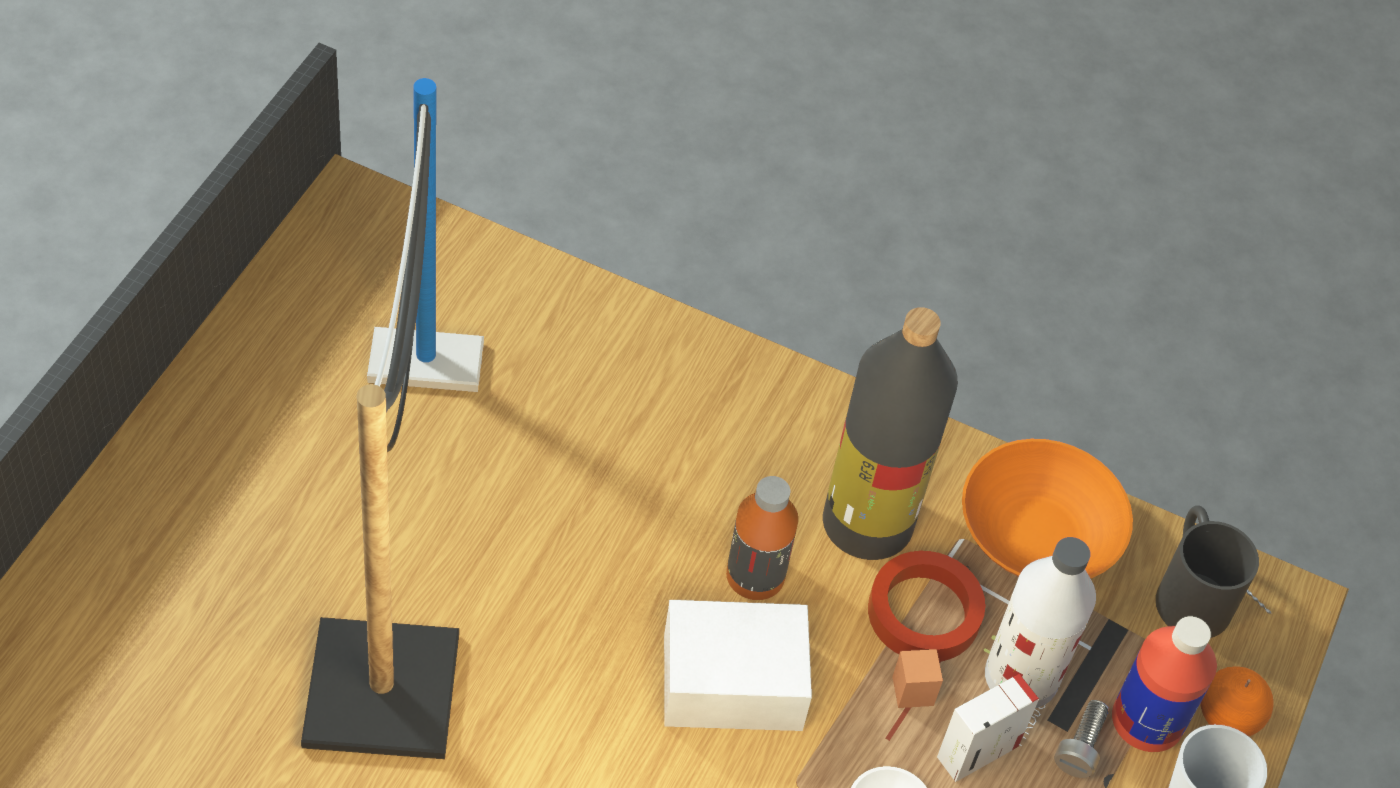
Compare the depth of point x=552, y=170 and the bottle at pixel x=1044, y=621; which is closer to the camera? Answer in a sentence. In the comparison between point x=552, y=170 and the bottle at pixel x=1044, y=621, the closer to the camera is the bottle at pixel x=1044, y=621.
Not the pixel distance, the real one: how far is the mug at pixel x=1207, y=573 from the bottle at pixel x=1044, y=621? No need to be exact. Answer in a sentence. The estimated distance from the bottle at pixel x=1044, y=621 to the mug at pixel x=1207, y=573 is 0.3 m.
From this vantage point, how far off is the bolt at pixel x=1081, y=746? No need to be exact. Answer in a sentence. The bolt at pixel x=1081, y=746 lies at roughly 2.1 m from the camera.
